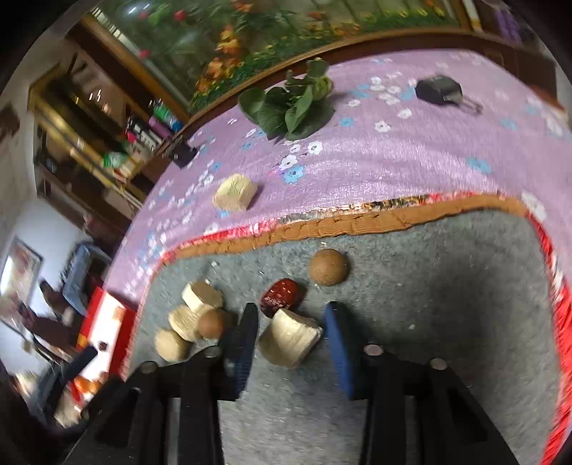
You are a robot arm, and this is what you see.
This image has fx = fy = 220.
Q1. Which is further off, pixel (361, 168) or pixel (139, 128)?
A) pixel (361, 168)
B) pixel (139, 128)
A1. B)

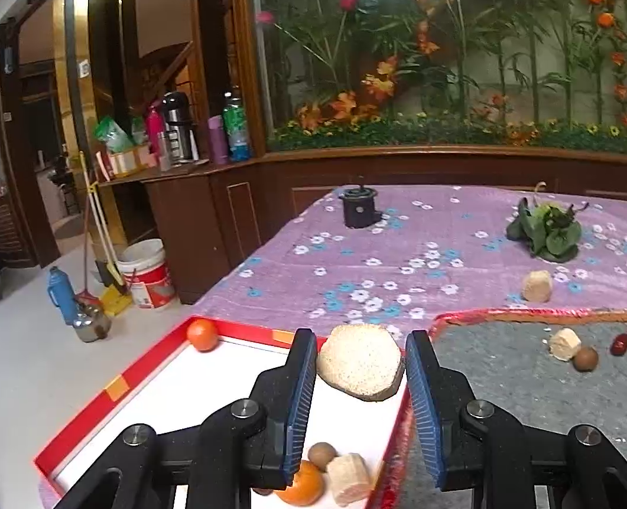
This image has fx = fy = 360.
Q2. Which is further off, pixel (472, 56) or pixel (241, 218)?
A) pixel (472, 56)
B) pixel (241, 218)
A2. B)

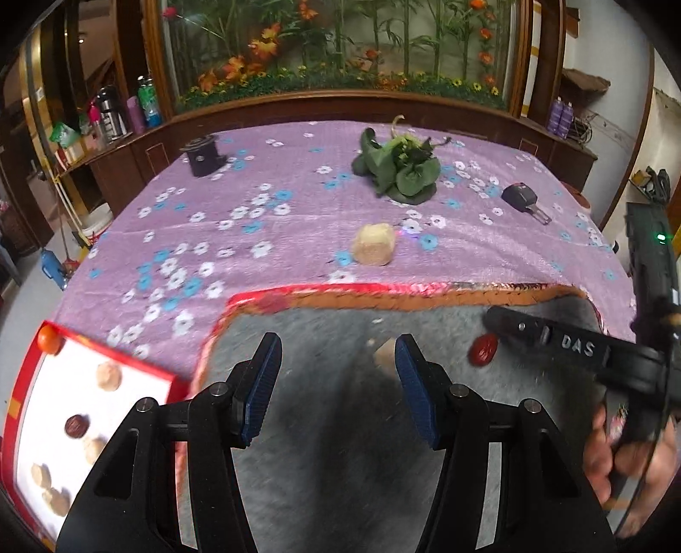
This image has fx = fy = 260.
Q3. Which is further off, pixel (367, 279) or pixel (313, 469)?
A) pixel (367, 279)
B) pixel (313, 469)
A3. A)

